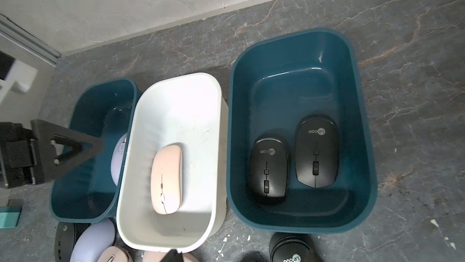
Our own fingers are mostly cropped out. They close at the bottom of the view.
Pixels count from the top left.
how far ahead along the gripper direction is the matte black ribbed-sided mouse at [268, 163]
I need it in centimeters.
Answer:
16.8 cm.
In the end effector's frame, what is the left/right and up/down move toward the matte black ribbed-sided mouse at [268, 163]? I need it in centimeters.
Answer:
Right: 3.1 cm, then down: 4.8 cm.
